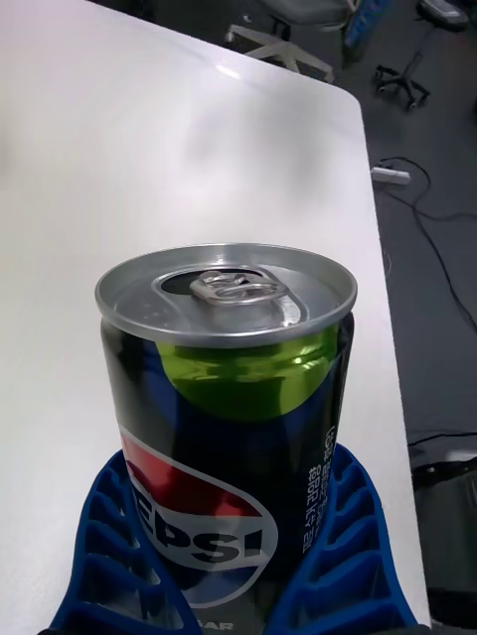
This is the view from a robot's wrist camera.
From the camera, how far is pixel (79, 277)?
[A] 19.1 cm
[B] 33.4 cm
[B]
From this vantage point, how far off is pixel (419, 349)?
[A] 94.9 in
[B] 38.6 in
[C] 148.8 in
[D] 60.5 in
[D]
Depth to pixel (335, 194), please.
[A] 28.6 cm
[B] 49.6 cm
[B]
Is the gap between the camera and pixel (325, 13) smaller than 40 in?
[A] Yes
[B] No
[B]
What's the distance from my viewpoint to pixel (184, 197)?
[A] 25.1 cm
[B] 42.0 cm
[B]
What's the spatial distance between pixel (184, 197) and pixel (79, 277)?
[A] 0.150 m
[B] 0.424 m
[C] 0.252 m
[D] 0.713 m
[A]
